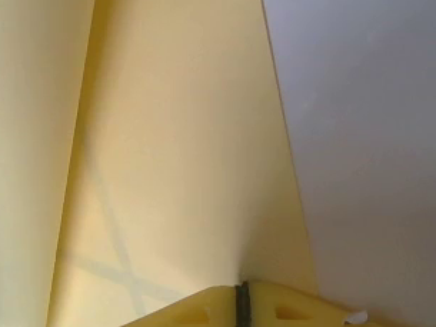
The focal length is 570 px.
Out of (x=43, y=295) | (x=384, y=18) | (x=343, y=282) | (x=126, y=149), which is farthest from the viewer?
(x=43, y=295)

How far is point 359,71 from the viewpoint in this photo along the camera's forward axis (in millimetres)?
63

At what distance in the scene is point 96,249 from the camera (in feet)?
0.410

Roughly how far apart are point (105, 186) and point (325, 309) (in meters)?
0.050

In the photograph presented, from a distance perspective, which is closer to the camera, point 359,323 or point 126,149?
point 359,323

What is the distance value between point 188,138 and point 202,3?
2.3 cm

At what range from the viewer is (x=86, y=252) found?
0.128 meters

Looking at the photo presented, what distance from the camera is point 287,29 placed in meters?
0.067

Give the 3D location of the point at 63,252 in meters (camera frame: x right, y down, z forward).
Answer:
(-0.036, 0.021, 0.136)

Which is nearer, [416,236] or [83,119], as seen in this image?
[416,236]

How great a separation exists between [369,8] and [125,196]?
0.064 m

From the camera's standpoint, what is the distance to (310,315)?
0.261 feet

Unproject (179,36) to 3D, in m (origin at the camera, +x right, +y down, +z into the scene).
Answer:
(-0.005, -0.018, 0.079)

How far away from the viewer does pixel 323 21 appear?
0.063m

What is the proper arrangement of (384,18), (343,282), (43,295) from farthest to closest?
(43,295) → (343,282) → (384,18)

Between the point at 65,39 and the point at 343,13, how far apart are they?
0.040 m

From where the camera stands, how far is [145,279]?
0.117 meters

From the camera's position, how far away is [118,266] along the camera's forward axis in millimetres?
122

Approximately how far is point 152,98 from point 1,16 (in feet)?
0.084

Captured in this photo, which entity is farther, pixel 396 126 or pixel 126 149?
pixel 126 149

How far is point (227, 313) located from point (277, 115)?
29 mm

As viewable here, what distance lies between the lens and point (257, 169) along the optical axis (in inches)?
3.20

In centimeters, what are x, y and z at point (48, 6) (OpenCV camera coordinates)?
(-2.3, -2.1, 7.5)
